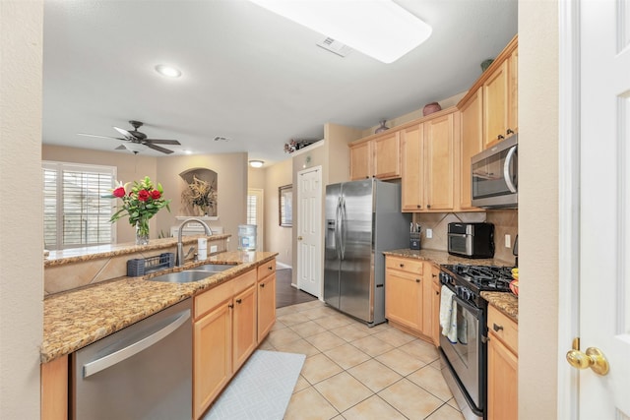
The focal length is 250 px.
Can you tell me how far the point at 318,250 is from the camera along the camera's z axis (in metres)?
3.95

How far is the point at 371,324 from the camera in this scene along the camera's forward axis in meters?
2.95

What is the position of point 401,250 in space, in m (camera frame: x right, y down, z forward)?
(1.05, 0.49, 3.09)

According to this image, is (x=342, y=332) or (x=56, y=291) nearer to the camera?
(x=56, y=291)

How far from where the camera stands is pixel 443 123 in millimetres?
2686

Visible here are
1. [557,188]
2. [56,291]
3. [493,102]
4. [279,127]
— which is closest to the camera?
[557,188]

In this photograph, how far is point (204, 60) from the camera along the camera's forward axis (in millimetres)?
2209

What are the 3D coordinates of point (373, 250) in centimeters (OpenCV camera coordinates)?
(69, 48, 297)

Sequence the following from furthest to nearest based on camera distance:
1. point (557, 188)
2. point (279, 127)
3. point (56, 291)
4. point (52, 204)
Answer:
point (52, 204) > point (279, 127) > point (56, 291) > point (557, 188)

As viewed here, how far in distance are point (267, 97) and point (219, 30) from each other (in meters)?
1.12

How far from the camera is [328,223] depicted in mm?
3551

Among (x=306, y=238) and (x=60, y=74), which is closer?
(x=60, y=74)

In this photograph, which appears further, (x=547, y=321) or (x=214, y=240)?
(x=214, y=240)

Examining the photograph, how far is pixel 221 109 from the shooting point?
130 inches

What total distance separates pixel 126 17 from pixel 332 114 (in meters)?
2.30

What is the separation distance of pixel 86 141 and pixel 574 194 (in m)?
6.36

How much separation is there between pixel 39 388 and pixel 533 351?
158cm

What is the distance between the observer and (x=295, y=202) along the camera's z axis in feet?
15.0

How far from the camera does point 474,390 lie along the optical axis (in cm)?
148

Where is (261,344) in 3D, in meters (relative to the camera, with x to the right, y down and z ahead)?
(-0.54, 1.35, 2.54)

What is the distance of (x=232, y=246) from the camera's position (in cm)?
549

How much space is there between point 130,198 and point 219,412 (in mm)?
1712

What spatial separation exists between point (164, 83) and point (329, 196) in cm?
229
